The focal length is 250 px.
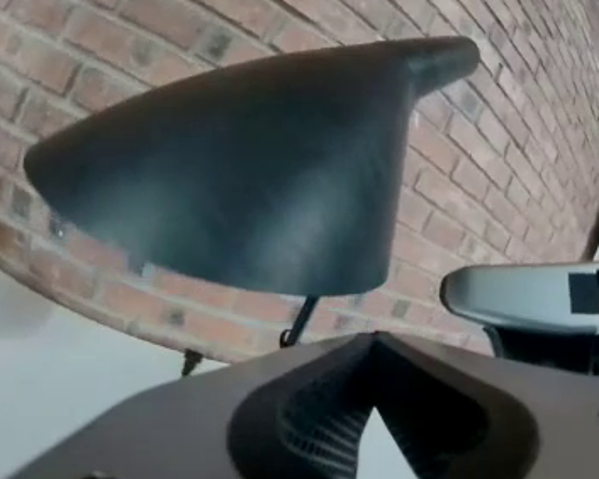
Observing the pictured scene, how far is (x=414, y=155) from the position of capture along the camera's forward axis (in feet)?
1.20

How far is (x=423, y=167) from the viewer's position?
375mm

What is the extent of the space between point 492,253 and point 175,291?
0.64 metres

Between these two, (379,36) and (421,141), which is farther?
(421,141)

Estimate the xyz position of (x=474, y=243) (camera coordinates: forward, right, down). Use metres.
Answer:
(0.467, 0.371, 0.017)

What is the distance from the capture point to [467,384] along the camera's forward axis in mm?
58

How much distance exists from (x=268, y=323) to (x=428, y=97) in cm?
43.9

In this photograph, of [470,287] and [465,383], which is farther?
[470,287]

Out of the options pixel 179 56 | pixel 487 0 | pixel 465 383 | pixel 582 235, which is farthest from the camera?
pixel 582 235

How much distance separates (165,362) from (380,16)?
0.59 m

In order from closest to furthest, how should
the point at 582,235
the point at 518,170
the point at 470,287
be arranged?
the point at 470,287
the point at 518,170
the point at 582,235

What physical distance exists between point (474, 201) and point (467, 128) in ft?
0.49

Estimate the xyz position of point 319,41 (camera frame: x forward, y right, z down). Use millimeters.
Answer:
(278, 13, -255)

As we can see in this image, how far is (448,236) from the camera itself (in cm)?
44.0

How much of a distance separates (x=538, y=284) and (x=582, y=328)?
26 millimetres

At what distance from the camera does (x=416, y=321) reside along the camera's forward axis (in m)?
0.49

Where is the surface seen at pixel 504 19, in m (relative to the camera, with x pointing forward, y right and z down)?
(0.297, 0.392, -0.455)

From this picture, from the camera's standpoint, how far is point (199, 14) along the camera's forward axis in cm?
24.1

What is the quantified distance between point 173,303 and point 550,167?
89.8 cm

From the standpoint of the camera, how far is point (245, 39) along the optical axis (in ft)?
0.86

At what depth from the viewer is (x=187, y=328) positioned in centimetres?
36.8

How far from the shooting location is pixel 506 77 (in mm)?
346

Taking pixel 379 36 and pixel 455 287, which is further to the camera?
pixel 379 36
